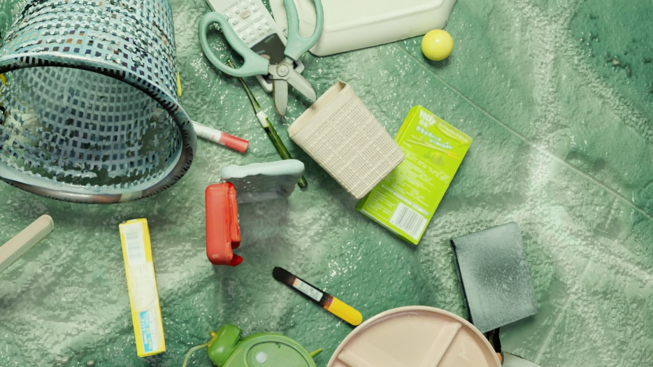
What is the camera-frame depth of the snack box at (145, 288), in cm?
70.8
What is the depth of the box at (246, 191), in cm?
67.8
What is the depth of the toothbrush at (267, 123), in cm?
79.2
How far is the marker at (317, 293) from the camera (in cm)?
77.8
